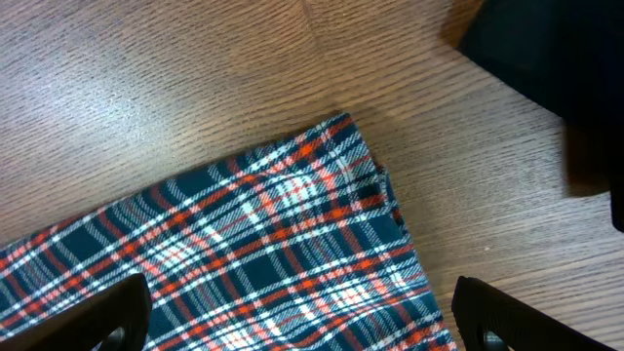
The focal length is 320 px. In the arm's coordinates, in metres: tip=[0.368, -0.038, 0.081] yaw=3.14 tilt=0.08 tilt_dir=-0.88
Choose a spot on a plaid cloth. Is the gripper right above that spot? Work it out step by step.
Plaid cloth: pixel (265, 242)
Going straight down, the gripper lands at: (316, 188)
Gap right in the image ≈ -0.029 m
Gap up in the image ≈ -0.038 m
Image right, in the arm's axes = (cos(yaw), sin(yaw)) = (cos(3.14), sin(3.14)) = (-1.000, 0.002)
Image up, in the arm's axes = (-sin(yaw), cos(yaw)) = (-0.002, -1.000)
Move = gap right × image right + gap up × image up = -0.029 × (-1.000, 0.002) + (-0.038) × (-0.002, -1.000) = (0.029, 0.038) m
Target = tip + move = (0.368, -0.038) + (0.029, 0.038) = (0.397, 0.000) m
Distance to move = √(0.029² + 0.038²) = 0.048 m
Lined up (within 0.02 m)? 0.048 ≥ 0.02, so no
